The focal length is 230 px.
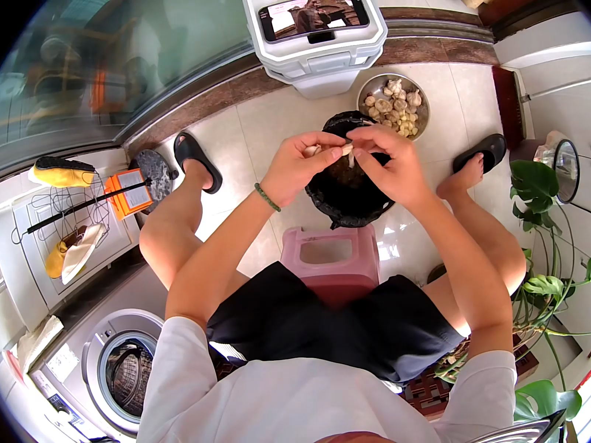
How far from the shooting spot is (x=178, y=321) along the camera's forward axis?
28.7 centimetres

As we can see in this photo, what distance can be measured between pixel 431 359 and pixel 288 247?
21.19 inches

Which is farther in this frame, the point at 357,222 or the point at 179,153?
the point at 179,153

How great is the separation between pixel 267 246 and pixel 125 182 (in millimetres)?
652

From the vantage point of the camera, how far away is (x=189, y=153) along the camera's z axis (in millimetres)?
738

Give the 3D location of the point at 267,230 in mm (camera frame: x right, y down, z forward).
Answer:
(-104, 33, 854)

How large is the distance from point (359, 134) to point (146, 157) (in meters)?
0.895

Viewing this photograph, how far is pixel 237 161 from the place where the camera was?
782mm

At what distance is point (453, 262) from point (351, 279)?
0.299 metres

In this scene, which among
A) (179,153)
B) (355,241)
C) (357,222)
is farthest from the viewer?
(179,153)

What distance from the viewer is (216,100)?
711mm

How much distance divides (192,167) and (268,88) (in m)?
0.366

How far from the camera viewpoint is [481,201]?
2.190ft

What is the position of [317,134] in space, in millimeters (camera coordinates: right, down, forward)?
(29, -122, 300)

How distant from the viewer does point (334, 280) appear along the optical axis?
0.536 m

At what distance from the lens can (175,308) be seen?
308mm

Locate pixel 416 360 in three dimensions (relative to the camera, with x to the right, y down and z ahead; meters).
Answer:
(0.235, 0.272, 0.338)

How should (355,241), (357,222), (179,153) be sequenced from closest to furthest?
(357,222)
(355,241)
(179,153)

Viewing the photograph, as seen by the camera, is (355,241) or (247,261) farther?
(247,261)

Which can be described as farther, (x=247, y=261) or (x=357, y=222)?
(x=247, y=261)

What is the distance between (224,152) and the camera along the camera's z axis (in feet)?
2.569

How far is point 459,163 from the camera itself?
62.6cm

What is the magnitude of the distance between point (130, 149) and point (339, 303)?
1.097m
